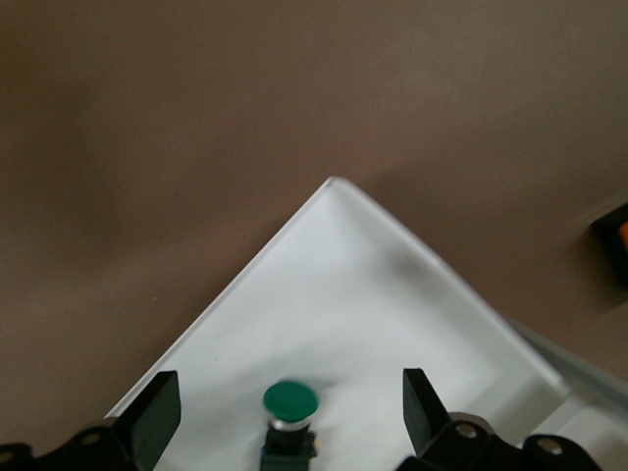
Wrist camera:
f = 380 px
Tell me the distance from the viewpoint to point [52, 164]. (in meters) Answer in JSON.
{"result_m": 0.329}
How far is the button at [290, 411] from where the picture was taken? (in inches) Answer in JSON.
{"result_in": 11.6}
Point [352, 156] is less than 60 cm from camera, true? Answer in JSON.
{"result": true}
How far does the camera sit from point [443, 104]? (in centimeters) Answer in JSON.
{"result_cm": 33.9}
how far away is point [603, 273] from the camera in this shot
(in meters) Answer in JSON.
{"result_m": 0.366}
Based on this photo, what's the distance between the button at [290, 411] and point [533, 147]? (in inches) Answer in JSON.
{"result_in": 12.4}
